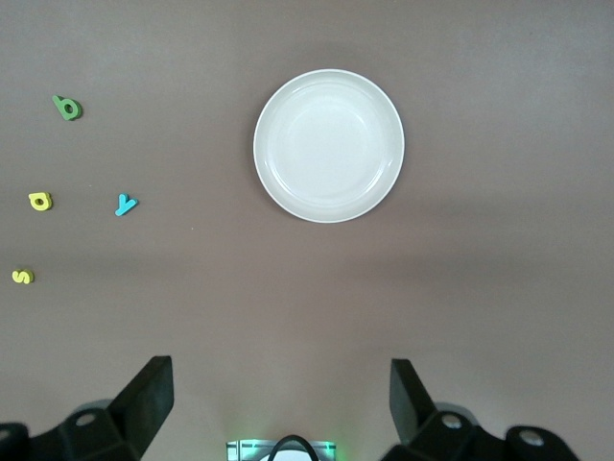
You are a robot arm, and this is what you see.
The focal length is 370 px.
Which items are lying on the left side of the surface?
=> There are four small letter-shaped pieces: one green, two yellow and one blue.
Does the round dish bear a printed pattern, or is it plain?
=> The round dish is plain, with no printed pattern visible.
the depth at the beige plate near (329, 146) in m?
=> Approx. 0.504 m
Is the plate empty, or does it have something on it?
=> The plate is empty.
